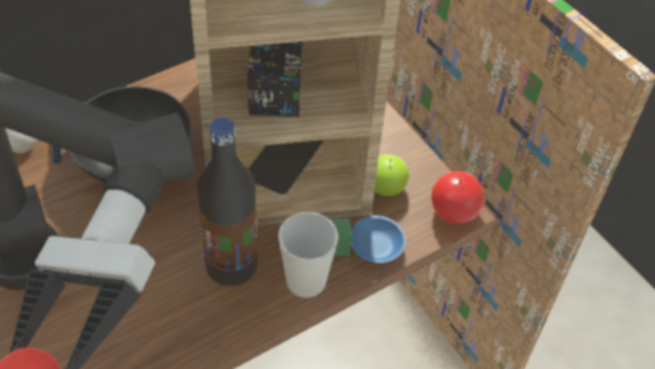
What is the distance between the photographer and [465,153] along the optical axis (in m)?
1.81

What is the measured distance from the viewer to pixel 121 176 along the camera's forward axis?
1.04 metres

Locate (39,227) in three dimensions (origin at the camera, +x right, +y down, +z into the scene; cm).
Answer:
(-38.8, 5.9, 119.1)

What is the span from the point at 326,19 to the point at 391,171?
0.35 m

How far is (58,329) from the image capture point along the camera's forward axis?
4.021 ft

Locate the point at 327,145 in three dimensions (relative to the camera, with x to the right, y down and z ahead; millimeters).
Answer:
(-1, -63, 1429)

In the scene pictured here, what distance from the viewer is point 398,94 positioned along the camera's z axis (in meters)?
1.95

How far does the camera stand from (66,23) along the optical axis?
1619 millimetres

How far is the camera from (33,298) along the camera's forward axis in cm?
100.7

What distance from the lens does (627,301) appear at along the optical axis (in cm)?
236.2

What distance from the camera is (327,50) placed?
129.7 cm

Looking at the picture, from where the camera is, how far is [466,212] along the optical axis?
132.1 centimetres

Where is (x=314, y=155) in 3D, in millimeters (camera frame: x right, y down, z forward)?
(-21, -46, 1415)

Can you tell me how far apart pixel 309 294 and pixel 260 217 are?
0.473 feet
